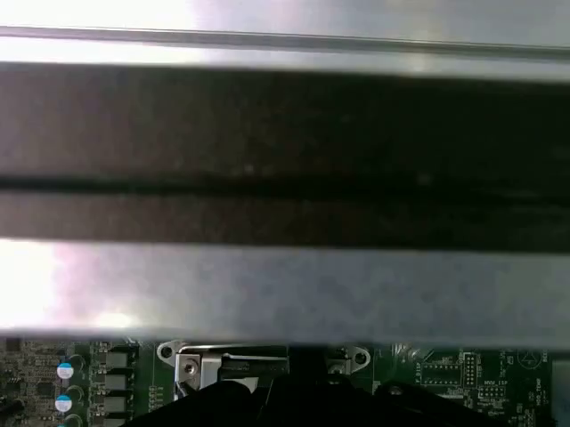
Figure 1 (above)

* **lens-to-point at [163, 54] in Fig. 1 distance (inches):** 7.7
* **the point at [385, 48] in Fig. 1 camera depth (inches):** 7.7
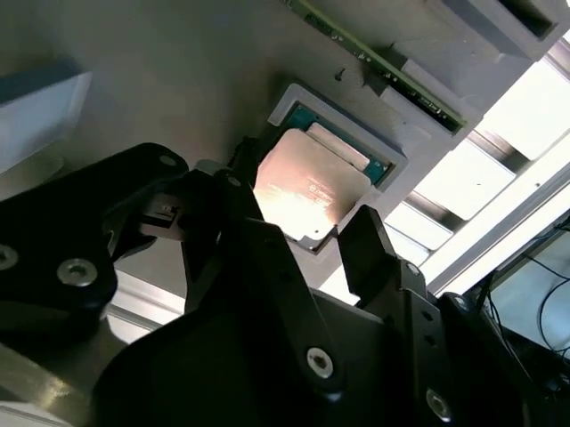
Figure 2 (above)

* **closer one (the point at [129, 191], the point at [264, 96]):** point at [129, 191]
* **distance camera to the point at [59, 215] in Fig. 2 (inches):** 3.0
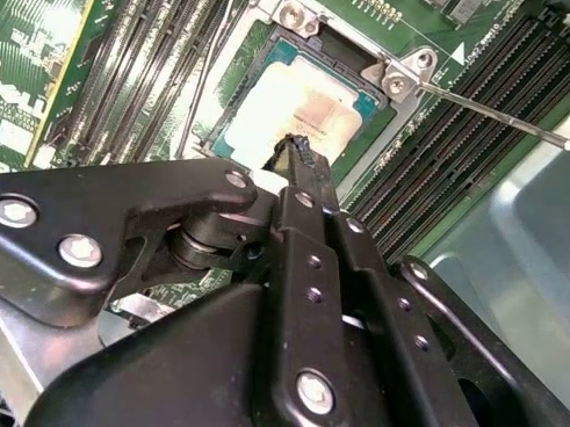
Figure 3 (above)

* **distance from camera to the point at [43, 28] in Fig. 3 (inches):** 6.4
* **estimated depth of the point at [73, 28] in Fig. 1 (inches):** 7.6
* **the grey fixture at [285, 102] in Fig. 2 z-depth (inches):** 5.1
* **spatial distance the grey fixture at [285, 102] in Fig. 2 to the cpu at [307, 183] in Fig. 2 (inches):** 1.3
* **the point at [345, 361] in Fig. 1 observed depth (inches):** 6.7
